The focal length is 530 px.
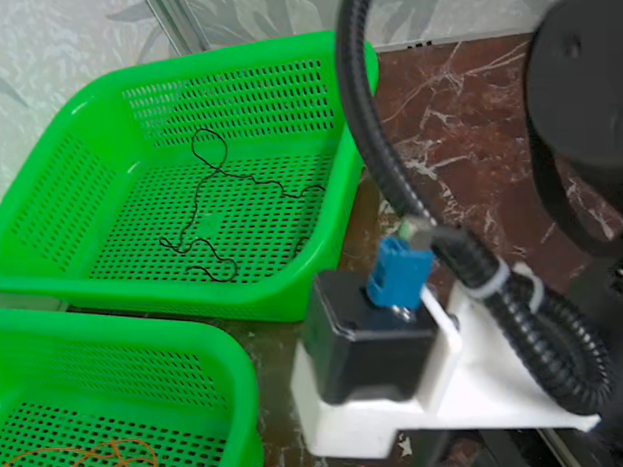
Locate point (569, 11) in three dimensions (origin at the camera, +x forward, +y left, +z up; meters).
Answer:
(0.138, -0.063, 0.050)

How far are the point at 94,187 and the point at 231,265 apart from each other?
217 millimetres

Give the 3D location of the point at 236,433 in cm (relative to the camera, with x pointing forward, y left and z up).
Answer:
(29.8, 4.4, -11.0)

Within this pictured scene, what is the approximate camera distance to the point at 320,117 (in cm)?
54.6

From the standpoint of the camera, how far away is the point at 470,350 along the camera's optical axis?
0.153 meters

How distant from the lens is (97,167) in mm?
621

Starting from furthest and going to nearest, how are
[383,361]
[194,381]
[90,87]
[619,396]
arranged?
[90,87] > [194,381] > [619,396] > [383,361]

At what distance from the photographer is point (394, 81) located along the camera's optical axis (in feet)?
1.911

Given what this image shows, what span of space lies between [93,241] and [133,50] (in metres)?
0.259

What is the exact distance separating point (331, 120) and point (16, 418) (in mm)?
412

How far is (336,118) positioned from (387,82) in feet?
0.285

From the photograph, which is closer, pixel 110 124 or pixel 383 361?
pixel 383 361

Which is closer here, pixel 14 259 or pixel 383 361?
pixel 383 361

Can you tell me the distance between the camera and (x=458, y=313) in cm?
15.5

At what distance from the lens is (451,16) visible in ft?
2.139

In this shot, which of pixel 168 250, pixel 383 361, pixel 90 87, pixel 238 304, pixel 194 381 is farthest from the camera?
pixel 90 87

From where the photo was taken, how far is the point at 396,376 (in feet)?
0.473

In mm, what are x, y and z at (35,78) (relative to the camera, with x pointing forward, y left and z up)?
(591, 300, 154)

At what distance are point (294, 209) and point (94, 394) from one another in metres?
0.245

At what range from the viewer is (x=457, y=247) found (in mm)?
139

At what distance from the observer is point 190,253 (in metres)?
0.534

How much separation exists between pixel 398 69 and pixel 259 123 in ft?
0.518

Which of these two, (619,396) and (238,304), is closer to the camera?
(619,396)
